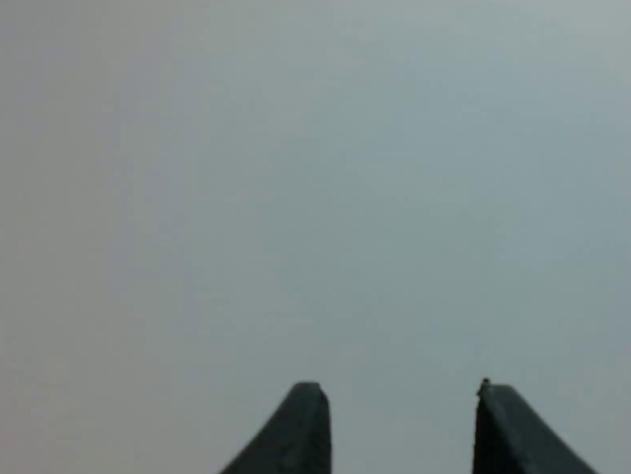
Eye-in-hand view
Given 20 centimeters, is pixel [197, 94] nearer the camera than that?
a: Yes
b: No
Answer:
b: No
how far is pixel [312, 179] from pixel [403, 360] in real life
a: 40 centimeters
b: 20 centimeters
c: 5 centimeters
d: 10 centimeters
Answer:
d: 10 centimeters
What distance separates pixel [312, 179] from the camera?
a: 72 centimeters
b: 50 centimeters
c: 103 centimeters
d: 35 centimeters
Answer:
d: 35 centimeters
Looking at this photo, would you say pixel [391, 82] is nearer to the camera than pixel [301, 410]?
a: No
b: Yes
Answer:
a: No
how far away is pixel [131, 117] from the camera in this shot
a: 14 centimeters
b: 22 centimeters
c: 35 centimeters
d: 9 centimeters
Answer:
c: 35 centimeters
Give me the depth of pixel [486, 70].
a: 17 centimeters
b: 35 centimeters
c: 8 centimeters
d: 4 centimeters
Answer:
b: 35 centimeters
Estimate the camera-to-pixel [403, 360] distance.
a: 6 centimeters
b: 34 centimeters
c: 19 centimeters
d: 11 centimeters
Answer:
b: 34 centimeters
